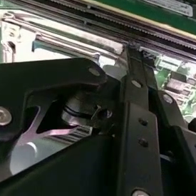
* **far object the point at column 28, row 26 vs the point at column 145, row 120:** the point at column 28, row 26
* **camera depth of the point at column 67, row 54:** 170 mm
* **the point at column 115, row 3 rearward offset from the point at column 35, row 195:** 50 mm
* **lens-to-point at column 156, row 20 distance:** 111 mm
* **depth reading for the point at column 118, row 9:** 110 mm
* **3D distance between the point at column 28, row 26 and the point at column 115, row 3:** 70 mm
